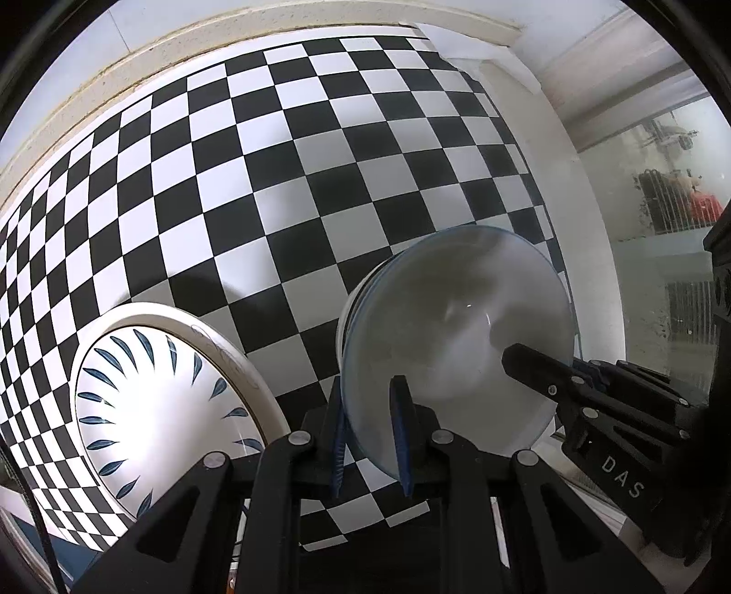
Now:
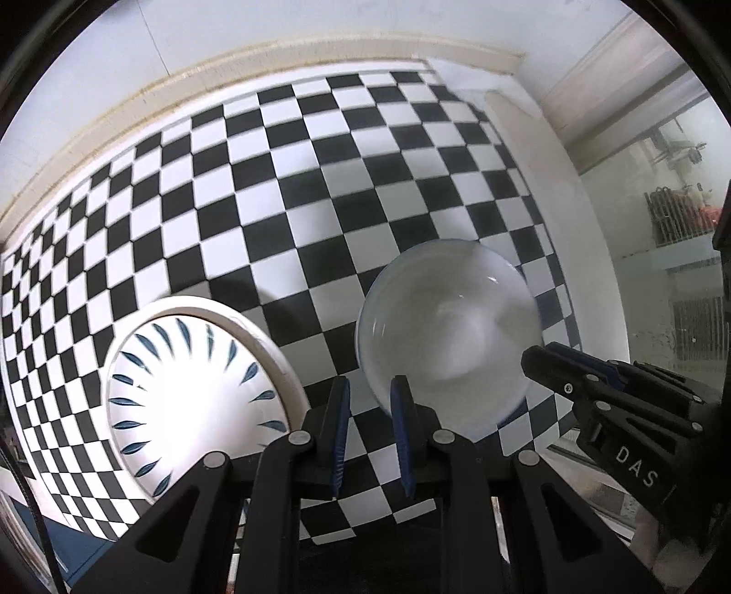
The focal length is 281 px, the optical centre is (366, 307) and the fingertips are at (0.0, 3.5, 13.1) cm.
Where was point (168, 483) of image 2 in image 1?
[150, 501]
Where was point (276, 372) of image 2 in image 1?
[245, 386]
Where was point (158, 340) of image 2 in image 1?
[120, 353]
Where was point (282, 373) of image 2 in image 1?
[252, 386]
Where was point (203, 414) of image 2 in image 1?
[175, 430]
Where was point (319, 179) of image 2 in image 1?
[292, 154]
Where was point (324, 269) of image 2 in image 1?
[298, 259]
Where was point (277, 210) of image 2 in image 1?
[243, 192]
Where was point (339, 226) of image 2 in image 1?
[315, 209]
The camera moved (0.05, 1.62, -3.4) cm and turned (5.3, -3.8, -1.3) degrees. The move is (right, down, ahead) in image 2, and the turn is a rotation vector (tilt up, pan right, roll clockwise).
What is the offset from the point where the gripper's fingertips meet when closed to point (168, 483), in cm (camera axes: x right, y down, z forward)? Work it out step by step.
In image 1: (150, 501)
Lens distortion: too large to triangulate
Depth by eye ≈ 17.5 cm
Right of the camera ≈ -18.6 cm
Down from the camera ≈ 16.5 cm
From the fingertips = (right, down, depth) - fingertips = (-18.6, 16.5, 17.5) - (0.0, 3.5, 13.1) = (-18.6, 13.0, 4.4) cm
Between the fingers? no
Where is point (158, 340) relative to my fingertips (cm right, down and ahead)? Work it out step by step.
In image 1: (120, 353)
Lens distortion: too large to triangulate
Depth by eye ≈ 18.6 cm
Right of the camera ≈ -17.3 cm
Down from the camera ≈ 2.7 cm
From the fingertips = (right, down, depth) - fingertips = (-17.3, 2.7, 18.6) - (0.0, 3.5, 13.1) = (-17.3, -0.8, 5.5) cm
Between the fingers? no
